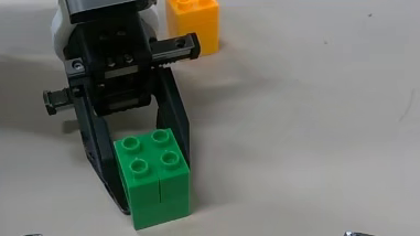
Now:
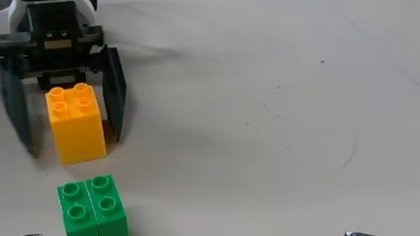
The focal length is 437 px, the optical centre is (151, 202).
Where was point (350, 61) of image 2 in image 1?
[399, 15]
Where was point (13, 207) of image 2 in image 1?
[61, 170]
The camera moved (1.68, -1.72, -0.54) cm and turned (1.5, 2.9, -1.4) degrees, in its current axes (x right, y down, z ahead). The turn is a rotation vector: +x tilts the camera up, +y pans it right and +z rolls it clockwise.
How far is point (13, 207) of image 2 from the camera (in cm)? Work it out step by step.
In image 1: (61, 170)
Lens distortion: small
Without the rotation = (61, 170) rotated by (-1.5, -2.9, 1.4) degrees = (39, 179)
Disparity in y = 179 - 207 = -28 px
Pixels from centre = 179 - 202 = -23 px
Depth = (focal length * move down - pixels from centre * move ahead) / disparity = (437 * (-1.72) - (-23) * (-0.54)) / (-28) = (-751.64 - 12.42) / (-28) = -764.06 / (-28) = 27.3 cm
